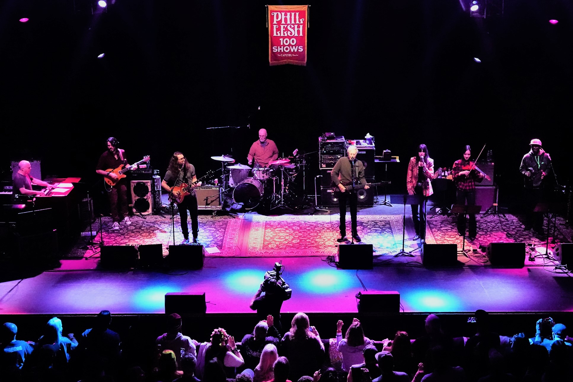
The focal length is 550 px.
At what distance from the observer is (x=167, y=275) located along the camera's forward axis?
9.39 m

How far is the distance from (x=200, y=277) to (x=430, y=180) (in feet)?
18.8

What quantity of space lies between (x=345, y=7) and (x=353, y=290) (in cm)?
791

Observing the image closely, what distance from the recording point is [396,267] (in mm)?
9594

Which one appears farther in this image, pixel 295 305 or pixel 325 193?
pixel 325 193

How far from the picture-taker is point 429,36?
1369cm

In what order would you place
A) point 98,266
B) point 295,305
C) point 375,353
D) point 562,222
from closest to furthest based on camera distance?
point 375,353
point 295,305
point 98,266
point 562,222

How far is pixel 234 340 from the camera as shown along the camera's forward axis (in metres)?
7.22

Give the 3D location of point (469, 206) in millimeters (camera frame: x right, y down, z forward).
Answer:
(3290, 274, 9828)

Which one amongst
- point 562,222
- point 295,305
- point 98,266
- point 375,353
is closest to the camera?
point 375,353

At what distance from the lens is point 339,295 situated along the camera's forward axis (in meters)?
8.41

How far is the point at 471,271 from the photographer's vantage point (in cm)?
938

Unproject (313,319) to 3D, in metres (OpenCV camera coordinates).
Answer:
(0.37, 1.78, 7.61)

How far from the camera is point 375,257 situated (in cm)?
1008

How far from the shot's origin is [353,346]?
19.0 ft

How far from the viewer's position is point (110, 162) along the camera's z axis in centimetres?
1135

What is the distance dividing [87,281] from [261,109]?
22.2 feet

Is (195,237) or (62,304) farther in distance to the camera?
(195,237)

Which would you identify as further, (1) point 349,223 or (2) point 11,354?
(1) point 349,223

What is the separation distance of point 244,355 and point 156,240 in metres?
5.49

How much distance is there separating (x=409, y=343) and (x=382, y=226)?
6143 millimetres

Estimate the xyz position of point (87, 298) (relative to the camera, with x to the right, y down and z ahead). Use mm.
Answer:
(-3056, 1651, 8398)

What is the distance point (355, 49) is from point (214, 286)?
7.75 m
